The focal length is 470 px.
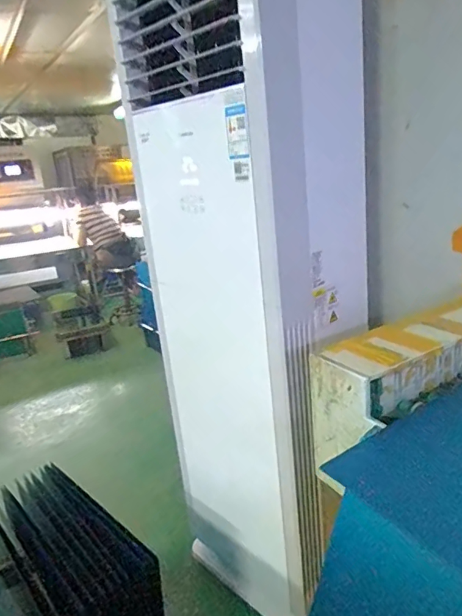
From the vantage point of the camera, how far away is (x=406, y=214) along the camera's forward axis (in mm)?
1303

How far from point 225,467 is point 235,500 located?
0.135 metres

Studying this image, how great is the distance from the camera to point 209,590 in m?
1.785

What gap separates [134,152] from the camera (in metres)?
1.442

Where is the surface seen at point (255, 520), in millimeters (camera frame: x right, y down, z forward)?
(99, 823, 1809)

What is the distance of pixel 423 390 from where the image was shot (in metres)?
0.834

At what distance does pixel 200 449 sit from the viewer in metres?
1.810

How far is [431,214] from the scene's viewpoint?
1.257 m

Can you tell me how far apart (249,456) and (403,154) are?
4.005ft

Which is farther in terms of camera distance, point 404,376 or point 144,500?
point 144,500

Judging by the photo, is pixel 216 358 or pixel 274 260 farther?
pixel 216 358

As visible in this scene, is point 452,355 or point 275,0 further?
point 275,0

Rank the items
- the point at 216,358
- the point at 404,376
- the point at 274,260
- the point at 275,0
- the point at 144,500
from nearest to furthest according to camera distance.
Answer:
the point at 404,376 → the point at 275,0 → the point at 274,260 → the point at 216,358 → the point at 144,500

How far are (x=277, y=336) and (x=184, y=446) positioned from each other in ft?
2.628

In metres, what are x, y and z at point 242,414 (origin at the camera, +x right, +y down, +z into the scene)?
(0.049, 0.408, 1.798)

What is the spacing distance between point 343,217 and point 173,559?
148.7 centimetres

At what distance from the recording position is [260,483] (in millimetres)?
1818

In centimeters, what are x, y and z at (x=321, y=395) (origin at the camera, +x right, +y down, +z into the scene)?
(16.9, 16.2, 84.7)

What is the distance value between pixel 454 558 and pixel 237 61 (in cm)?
105.1

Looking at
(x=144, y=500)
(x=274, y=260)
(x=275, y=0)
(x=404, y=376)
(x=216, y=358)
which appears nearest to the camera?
(x=404, y=376)

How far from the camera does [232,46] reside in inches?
39.97

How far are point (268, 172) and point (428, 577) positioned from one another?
85.8 cm

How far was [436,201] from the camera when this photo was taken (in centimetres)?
123.6
